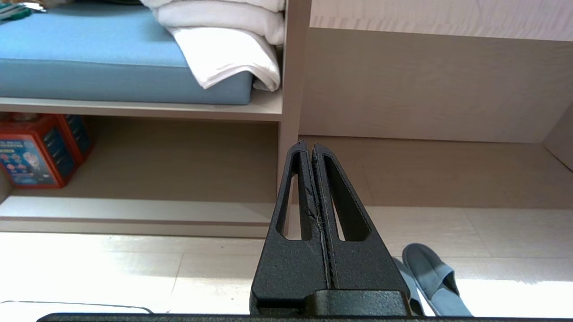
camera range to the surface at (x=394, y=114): 120.6 centimetres.
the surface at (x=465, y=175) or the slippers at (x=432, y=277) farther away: The surface at (x=465, y=175).
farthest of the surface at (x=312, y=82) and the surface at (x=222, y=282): The surface at (x=312, y=82).
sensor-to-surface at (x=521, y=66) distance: 107.5 centimetres.
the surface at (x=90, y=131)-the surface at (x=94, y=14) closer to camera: The surface at (x=94, y=14).
